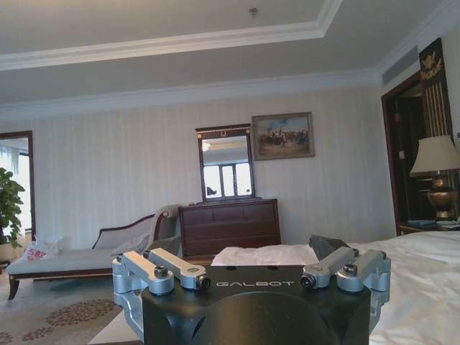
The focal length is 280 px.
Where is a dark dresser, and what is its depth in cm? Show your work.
Location: (228, 227)
Endpoints: (180, 233), (279, 224)
Size in the image = √((279 − 180)² + (233 − 224)²) = 99 px
Physical size ≈ 114.3 cm
Depth = focal length × physical size ÷ size in the image = 280 × 114.3 ÷ 99 = 323.3 cm
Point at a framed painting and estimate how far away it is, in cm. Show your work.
Location: (284, 136)
Endpoints: (252, 138), (312, 134)
Size in the image = √((312 − 252)² + (138 − 134)²) = 60 px
Physical size ≈ 79.2 cm
Depth = focal length × physical size ÷ size in the image = 280 × 79.2 ÷ 60 = 369.6 cm
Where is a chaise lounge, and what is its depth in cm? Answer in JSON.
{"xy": [87, 254], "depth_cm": 327.5}
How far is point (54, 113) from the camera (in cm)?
386.2
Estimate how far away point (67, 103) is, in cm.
385.8
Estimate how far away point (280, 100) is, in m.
3.804
